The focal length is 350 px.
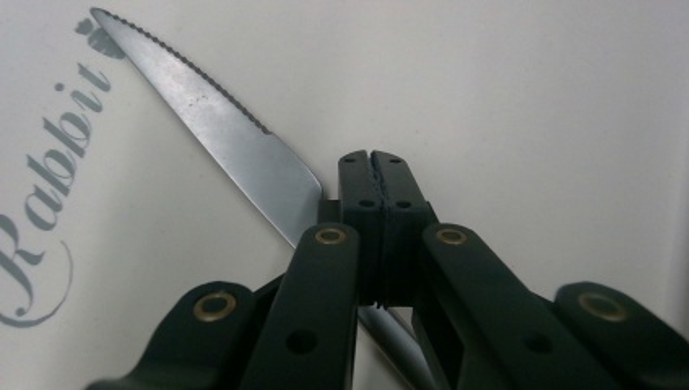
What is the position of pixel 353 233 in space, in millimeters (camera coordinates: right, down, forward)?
(2, 8, 77)

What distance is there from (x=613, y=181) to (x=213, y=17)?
154mm

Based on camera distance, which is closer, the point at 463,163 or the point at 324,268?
the point at 324,268

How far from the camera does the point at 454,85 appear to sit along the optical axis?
0.414 feet

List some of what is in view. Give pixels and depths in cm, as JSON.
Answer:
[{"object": "table knife", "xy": [220, 134], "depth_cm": 11.9}]

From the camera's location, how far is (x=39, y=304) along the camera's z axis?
0.11 m

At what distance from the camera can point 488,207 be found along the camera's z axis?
0.394ft

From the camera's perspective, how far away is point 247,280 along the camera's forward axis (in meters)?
0.11

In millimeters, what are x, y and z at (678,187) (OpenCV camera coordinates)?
(119, -3, 125)

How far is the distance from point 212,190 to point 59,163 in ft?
0.17

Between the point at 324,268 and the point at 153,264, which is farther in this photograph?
the point at 153,264

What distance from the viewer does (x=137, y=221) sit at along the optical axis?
0.11 metres

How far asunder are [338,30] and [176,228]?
8.9 cm

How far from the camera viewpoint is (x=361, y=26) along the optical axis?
5.03 inches

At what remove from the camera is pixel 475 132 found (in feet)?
0.41

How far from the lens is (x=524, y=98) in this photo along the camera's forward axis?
0.416 ft

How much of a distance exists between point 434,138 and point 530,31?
0.187 ft
